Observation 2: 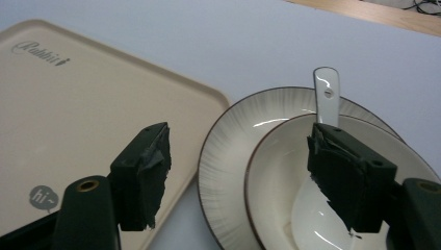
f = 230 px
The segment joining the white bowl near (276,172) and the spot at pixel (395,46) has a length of 29.1cm.
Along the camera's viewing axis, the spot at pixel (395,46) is 31.2cm out.
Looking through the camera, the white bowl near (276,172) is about 16.1cm away.
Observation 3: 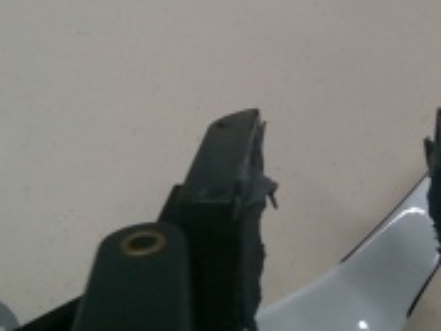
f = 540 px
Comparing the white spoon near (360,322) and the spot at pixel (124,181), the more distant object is the spot at pixel (124,181).
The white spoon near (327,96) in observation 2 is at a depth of 15.9cm.
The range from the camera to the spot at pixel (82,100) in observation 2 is 27.0cm.
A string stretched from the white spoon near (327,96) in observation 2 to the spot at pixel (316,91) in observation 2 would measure 0.9cm.
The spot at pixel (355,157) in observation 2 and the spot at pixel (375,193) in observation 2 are 1.2cm apart.
